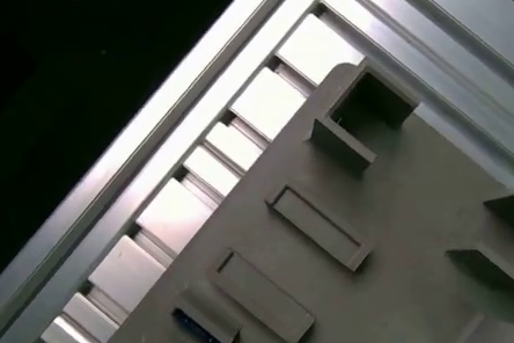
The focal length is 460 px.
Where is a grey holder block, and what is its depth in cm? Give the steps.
Pixel: (291, 202)
Edge pixels: (277, 190), (364, 259)
Span in the image = √((364 - 277)² + (259 - 190)²) = 111 px
Physical span ≈ 5.6 cm
Depth = focal length × physical span / span in the image = 460 × 5.6 / 111 = 23.2 cm
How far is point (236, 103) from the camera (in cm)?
25.1
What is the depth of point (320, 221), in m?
0.23
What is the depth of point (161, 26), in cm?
104.4
